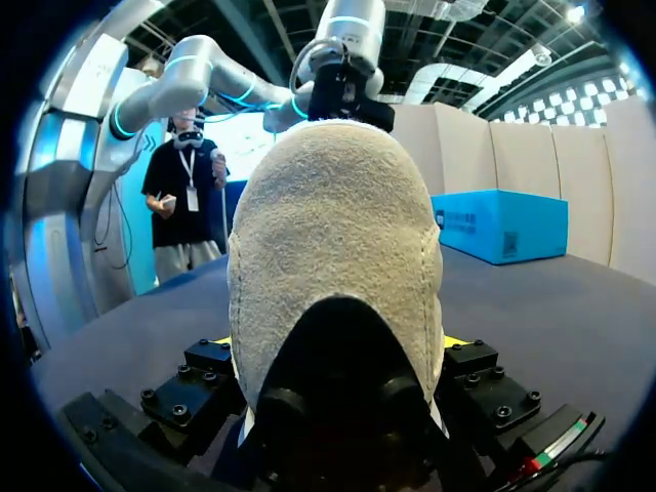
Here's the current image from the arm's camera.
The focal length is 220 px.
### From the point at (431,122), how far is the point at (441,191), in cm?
64.4cm

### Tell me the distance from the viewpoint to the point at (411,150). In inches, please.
66.1in

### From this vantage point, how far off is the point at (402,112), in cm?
162.2cm

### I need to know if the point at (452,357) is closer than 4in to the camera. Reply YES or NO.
YES

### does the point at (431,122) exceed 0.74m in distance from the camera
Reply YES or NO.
YES

